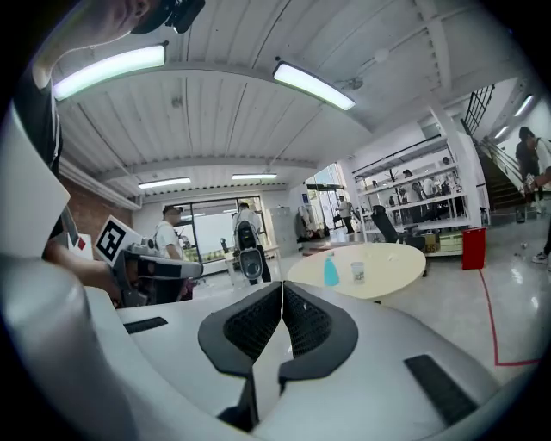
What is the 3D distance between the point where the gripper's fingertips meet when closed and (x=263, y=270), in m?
2.26

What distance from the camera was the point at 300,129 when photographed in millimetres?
2241

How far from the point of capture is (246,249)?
1911 millimetres

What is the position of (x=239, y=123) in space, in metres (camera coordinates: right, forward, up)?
(-0.677, 1.807, 1.583)

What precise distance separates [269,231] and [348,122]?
4.07 metres

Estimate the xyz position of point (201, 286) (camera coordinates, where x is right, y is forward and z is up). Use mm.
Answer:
(-2102, 2893, -1758)

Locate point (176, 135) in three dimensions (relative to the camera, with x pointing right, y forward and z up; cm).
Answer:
(-172.7, 157.5, 138.6)

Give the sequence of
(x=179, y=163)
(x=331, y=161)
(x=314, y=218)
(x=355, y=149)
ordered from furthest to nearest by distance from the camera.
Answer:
(x=314, y=218)
(x=331, y=161)
(x=355, y=149)
(x=179, y=163)

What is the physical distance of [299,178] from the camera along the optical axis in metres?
4.71

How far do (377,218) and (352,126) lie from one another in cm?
201.4

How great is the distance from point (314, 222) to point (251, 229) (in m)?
4.18

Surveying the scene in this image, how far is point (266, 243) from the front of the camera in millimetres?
5093

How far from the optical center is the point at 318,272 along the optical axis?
2.827 ft

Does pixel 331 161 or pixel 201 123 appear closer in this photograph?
pixel 201 123

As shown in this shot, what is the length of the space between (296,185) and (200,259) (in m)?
4.46

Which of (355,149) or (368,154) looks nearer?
(355,149)

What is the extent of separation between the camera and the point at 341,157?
313.2 centimetres

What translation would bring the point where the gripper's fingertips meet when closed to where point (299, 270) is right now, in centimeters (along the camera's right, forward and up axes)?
(15.1, 87.6, -35.1)

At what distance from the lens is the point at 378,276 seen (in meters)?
0.56

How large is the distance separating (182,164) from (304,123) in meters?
2.55

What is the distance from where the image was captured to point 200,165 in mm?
2365

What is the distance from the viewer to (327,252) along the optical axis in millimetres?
1314

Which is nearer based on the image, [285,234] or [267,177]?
[267,177]

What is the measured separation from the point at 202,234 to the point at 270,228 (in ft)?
7.96

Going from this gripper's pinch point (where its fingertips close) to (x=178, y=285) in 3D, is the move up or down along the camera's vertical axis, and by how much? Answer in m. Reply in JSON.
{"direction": "down", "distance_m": 0.052}

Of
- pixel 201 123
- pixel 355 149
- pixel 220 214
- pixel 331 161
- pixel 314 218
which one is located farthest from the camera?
pixel 314 218

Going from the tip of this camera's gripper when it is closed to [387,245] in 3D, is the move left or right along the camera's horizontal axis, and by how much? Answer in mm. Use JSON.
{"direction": "right", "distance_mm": 964}
